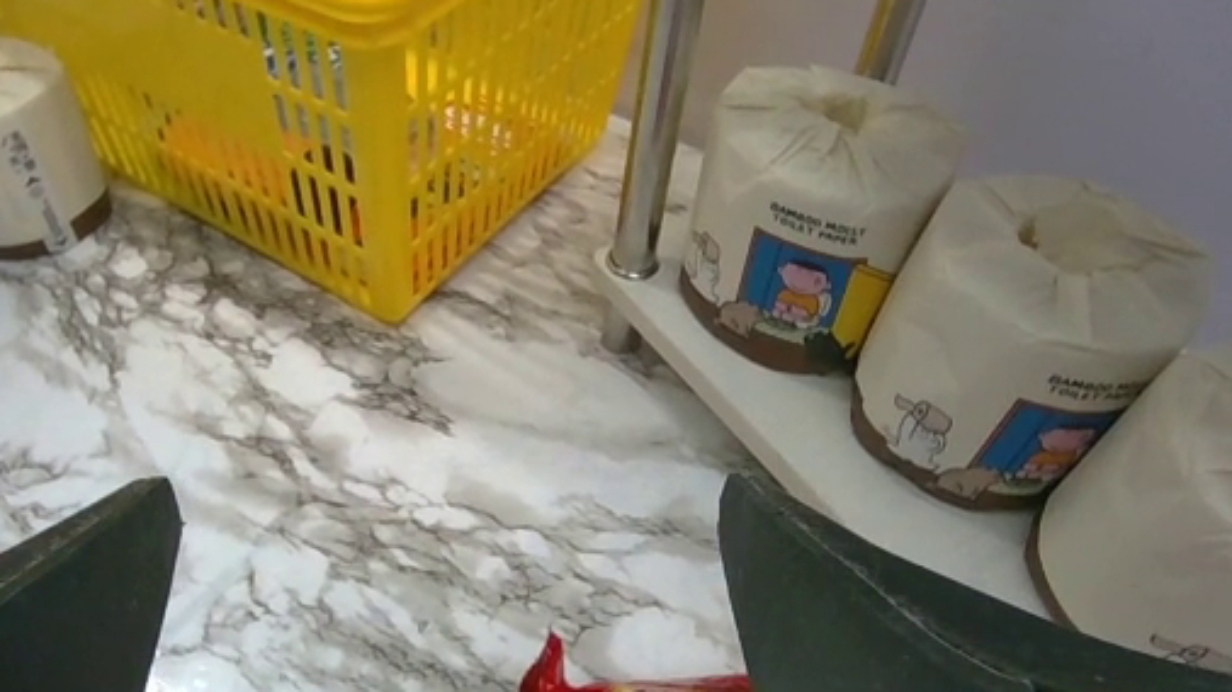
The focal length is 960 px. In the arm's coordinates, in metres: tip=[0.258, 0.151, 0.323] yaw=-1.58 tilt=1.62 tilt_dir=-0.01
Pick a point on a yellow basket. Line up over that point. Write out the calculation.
Yellow basket: pixel (338, 13)
Going straight down, the gripper lands: below the picture
Gap right in the picture ≈ -0.050 m
Gap up in the picture ≈ 0.296 m
Picture right, in the arm's axes = (cos(yaw), sin(yaw)) = (cos(-1.58), sin(-1.58)) = (-0.009, -1.000)
Picture up, in the arm's axes = (-sin(yaw), cos(yaw)) = (1.000, -0.009)
Move = gap right × picture right + gap up × picture up = -0.050 × (-0.009, -1.000) + 0.296 × (1.000, -0.009) = (0.296, 0.047) m
New position = tip + move = (0.258, 0.151) + (0.296, 0.047) = (0.554, 0.198) m
Distance to move = √(0.296² + 0.047²) = 0.300 m
Lined up already (within 0.02 m)? 0.300 ≥ 0.02, so no
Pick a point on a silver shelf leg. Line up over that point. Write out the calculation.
Silver shelf leg: pixel (652, 134)
Going straight down, the gripper lands: below the picture
Gap right in the picture ≈ 0.096 m
Gap up in the picture ≈ 0.320 m
Picture right, in the arm's axes = (cos(yaw), sin(yaw)) = (cos(-1.58), sin(-1.58)) = (-0.009, -1.000)
Picture up, in the arm's axes = (-sin(yaw), cos(yaw)) = (1.000, -0.009)
Move = gap right × picture right + gap up × picture up = 0.096 × (-0.009, -1.000) + 0.320 × (1.000, -0.009) = (0.319, -0.099) m
New position = tip + move = (0.258, 0.151) + (0.319, -0.099) = (0.577, 0.052) m
Distance to move = √(0.319² + (-0.099)²) = 0.334 m
Lined up already (within 0.02 m)? 0.334 ≥ 0.02, so no
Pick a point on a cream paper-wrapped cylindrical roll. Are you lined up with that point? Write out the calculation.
Cream paper-wrapped cylindrical roll: pixel (1046, 297)
Going straight down, the gripper lands: below the picture
Gap right in the picture ≈ 0.230 m
Gap up in the picture ≈ 0.185 m
Picture right, in the arm's axes = (cos(yaw), sin(yaw)) = (cos(-1.58), sin(-1.58)) = (-0.009, -1.000)
Picture up, in the arm's axes = (-sin(yaw), cos(yaw)) = (1.000, -0.009)
Move = gap right × picture right + gap up × picture up = 0.230 × (-0.009, -1.000) + 0.185 × (1.000, -0.009) = (0.183, -0.232) m
New position = tip + move = (0.258, 0.151) + (0.183, -0.232) = (0.441, -0.081) m
Distance to move = √(0.183² + (-0.232)²) = 0.295 m
Lined up (within 0.02 m)? 0.295 ≥ 0.02, so no
